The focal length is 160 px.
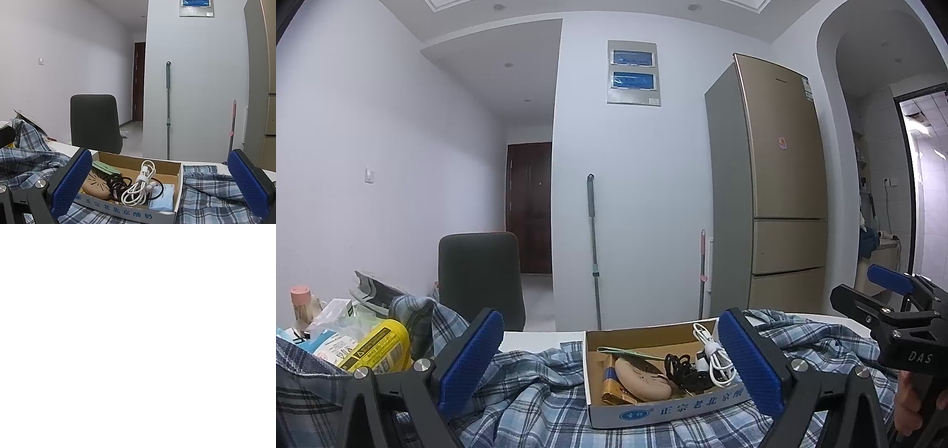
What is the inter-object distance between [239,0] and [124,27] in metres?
3.028

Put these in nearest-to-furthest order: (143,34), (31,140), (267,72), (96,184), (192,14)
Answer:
(96,184), (31,140), (267,72), (192,14), (143,34)

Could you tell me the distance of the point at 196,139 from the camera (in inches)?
53.95

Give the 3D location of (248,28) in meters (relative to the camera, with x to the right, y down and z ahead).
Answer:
(0.901, -0.696, 0.977)

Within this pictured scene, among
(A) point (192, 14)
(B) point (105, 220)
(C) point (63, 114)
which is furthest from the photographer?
(C) point (63, 114)

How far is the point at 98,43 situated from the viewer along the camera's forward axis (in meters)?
2.760

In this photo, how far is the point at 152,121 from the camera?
4.926 feet

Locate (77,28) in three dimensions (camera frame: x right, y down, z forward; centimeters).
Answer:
(-98.3, -126.1, 214.8)

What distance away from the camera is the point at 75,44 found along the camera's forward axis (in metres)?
2.193

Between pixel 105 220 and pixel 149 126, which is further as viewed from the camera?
pixel 149 126

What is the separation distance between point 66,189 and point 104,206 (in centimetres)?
21.2

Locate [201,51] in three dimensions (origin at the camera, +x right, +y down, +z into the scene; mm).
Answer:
(543, -524, 1257)

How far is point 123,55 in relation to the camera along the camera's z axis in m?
3.764

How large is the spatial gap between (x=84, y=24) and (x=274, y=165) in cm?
296.0

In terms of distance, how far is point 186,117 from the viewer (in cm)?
138.3

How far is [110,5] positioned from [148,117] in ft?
7.480

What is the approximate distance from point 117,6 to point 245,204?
3179mm

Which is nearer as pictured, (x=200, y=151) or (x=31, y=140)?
(x=31, y=140)

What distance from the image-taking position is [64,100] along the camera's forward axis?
7.119 feet

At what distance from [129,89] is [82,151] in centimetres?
419.1

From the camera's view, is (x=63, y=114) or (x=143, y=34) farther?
(x=143, y=34)

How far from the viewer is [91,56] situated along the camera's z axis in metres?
2.644

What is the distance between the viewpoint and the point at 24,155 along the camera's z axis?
338 millimetres
